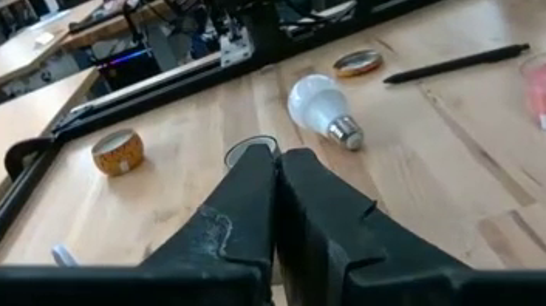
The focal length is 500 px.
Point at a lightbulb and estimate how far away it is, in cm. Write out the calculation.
Pixel: (317, 102)
Edge pixels: (291, 90), (354, 120)
Span in the image = sqrt((354 - 291)**2 + (120 - 90)**2) = 70 px
Actual span ~ 6.9 cm
Depth = focal length * actual span / span in the image = 500 * 6.9 / 70 = 49.3 cm
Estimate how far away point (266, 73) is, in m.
0.729
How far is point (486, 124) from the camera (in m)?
0.415
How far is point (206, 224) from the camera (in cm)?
6.9
